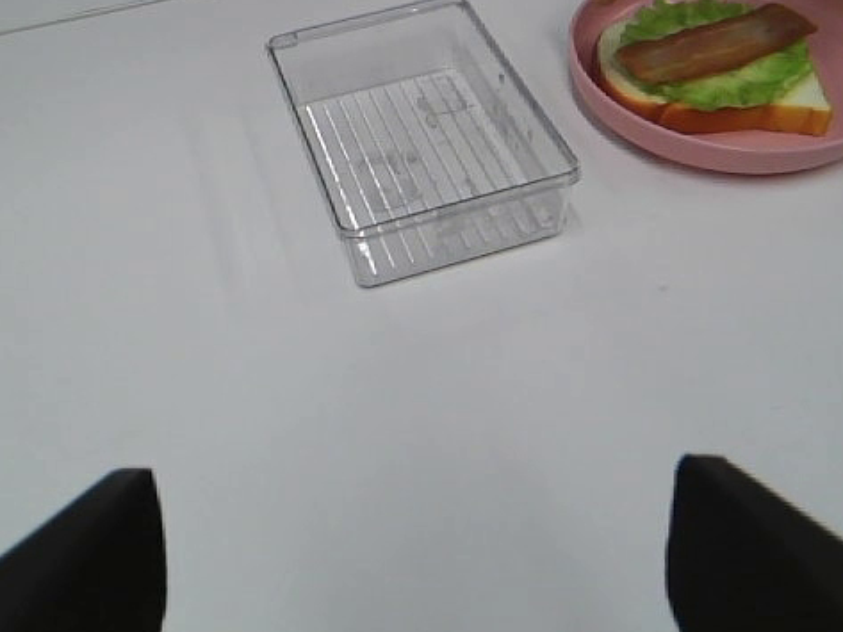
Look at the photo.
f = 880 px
Is the strip of image to the left of the strip narrower than the strip to its right?
no
Compared with panning right, does panning the camera left carry more or less chance of the strip blocking the middle of the view?
less
